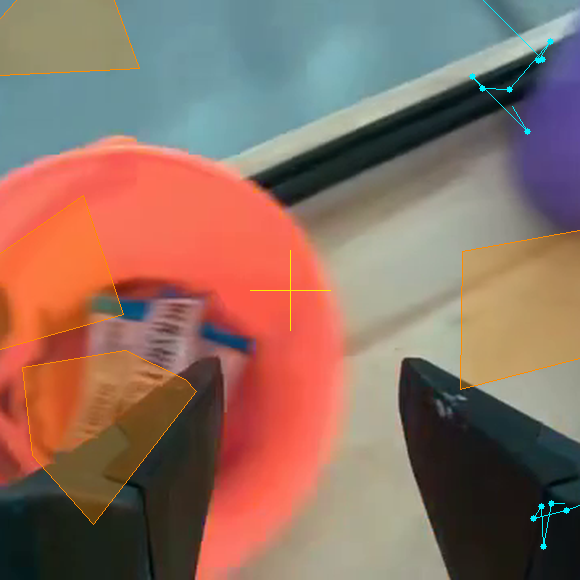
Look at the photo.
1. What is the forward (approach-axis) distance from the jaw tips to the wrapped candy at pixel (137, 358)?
138 mm
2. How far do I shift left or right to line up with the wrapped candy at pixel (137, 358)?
77 mm to the left
